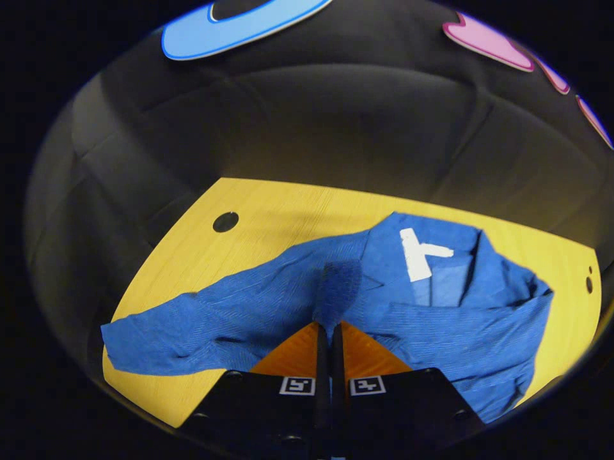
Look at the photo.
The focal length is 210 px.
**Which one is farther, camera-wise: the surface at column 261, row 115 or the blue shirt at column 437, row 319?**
the surface at column 261, row 115

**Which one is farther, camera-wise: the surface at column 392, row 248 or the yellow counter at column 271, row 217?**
the yellow counter at column 271, row 217

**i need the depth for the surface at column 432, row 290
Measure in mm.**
216 mm

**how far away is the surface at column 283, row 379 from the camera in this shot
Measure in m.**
0.060 m

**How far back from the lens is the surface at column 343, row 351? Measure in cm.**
8.8 cm

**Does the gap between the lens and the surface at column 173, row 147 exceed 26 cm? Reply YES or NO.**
YES

